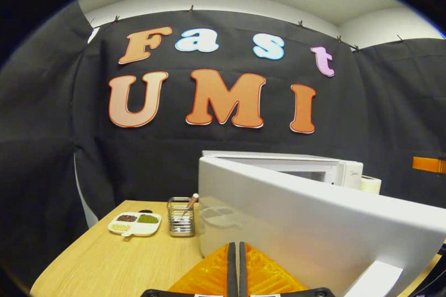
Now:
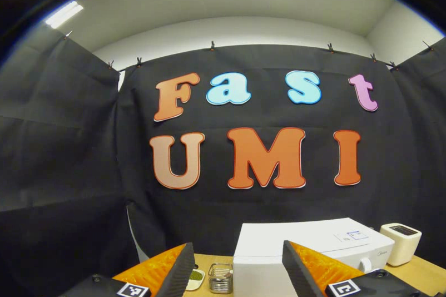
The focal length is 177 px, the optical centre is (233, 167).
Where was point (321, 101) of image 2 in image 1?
[283, 59]
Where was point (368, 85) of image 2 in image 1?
[329, 57]
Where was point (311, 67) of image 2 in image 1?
[279, 33]
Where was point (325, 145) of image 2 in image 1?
[283, 94]
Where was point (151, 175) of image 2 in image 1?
[104, 116]
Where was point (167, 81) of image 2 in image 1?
[139, 32]
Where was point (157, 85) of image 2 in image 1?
[129, 36]
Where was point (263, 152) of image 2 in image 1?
[224, 92]
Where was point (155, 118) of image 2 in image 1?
[120, 61]
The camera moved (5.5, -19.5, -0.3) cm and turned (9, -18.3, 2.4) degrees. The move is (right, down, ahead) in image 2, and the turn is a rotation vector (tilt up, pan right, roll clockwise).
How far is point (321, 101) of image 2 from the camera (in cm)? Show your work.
Match in image 1: (283, 59)
Lens distortion: too large to triangulate
Estimated depth ≈ 77.6 cm
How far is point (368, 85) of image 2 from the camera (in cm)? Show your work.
Match in image 1: (329, 57)
Lens distortion: too large to triangulate
Estimated depth ≈ 72.5 cm
